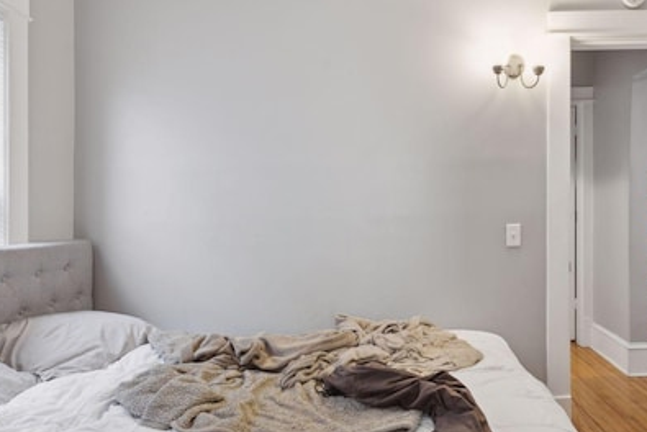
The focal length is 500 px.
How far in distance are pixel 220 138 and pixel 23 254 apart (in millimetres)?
1023

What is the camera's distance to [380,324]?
232 centimetres

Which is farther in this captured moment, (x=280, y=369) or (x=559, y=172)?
(x=559, y=172)

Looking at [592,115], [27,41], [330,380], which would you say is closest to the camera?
[330,380]

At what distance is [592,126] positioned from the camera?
400 centimetres

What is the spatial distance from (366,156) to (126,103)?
1.26 m

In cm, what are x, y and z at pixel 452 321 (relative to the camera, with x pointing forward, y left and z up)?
(260, -68, -55)

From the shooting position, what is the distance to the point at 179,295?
8.68ft

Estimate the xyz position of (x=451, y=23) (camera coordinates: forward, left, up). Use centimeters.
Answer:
(257, -66, 99)

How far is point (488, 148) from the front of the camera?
2.58 metres

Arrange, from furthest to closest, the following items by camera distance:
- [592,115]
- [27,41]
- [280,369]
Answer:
[592,115] → [27,41] → [280,369]

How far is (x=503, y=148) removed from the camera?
258cm

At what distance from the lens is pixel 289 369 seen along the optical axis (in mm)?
1830

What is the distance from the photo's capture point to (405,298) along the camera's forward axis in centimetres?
260

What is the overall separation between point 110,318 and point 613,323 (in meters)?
3.47

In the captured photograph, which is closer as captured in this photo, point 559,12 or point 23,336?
point 23,336

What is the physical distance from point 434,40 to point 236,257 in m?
1.52

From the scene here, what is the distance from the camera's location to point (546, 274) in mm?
2571

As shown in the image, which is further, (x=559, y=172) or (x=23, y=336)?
(x=559, y=172)

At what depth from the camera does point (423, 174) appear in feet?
8.49

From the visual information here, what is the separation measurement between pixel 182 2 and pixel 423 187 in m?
1.56

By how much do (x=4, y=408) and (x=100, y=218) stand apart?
1295mm

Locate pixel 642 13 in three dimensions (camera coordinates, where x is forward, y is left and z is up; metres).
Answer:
(2.50, -1.64, 1.04)
